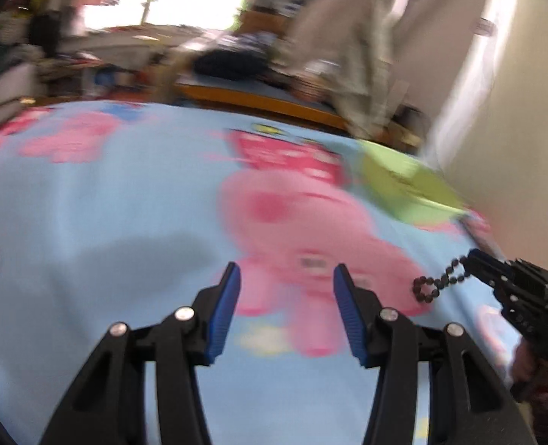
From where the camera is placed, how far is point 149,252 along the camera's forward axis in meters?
0.157

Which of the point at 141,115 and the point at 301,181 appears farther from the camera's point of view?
the point at 141,115

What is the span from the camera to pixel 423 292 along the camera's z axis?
0.669ft

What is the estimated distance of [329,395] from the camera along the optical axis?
117 mm

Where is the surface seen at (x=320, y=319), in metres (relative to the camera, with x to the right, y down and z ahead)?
(0.033, 0.072, 0.159)

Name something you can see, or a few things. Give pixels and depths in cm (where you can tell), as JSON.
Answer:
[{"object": "strand", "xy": [441, 282]}, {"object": "light blue bedsheet", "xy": [93, 222], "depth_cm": 15.4}]

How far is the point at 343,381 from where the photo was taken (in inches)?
4.97

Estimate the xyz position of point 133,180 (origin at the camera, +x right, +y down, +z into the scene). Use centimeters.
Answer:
(-14.4, -4.1, 20.4)

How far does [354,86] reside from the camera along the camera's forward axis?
1.601 ft

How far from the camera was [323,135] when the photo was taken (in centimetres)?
47.8

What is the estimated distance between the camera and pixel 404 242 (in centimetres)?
26.1

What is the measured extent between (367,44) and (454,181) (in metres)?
0.509

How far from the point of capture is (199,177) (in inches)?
9.48

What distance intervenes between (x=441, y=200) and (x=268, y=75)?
59.3 centimetres

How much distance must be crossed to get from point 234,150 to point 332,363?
0.275 meters

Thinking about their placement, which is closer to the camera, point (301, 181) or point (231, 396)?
point (231, 396)

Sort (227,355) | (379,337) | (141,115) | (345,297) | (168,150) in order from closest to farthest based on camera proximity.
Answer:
(379,337), (345,297), (227,355), (168,150), (141,115)

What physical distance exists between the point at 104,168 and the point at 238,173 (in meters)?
0.160
